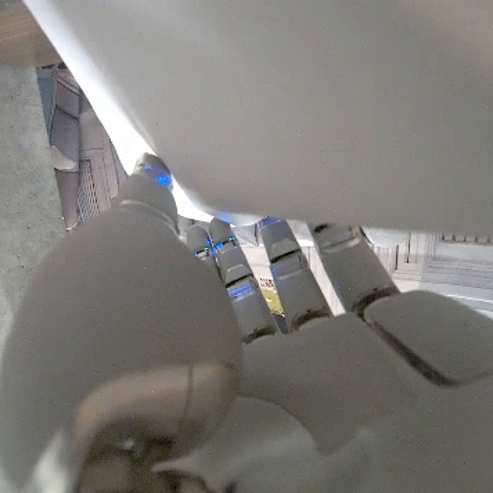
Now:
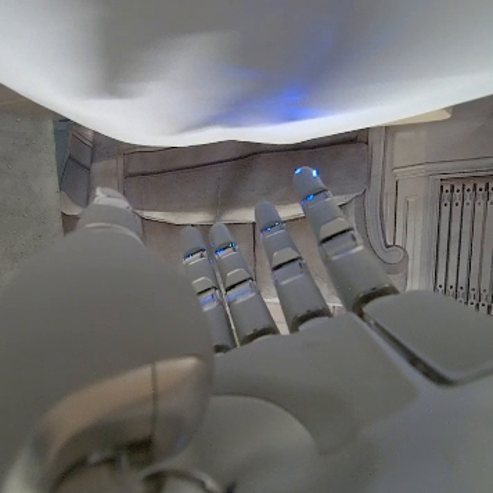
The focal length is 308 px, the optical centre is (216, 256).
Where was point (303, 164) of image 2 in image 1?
hidden
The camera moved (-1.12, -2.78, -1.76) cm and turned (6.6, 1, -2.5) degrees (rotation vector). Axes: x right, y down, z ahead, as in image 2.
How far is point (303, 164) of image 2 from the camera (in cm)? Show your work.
Match in image 1: hidden, so can't triangulate
Depth ≈ 55.7 cm
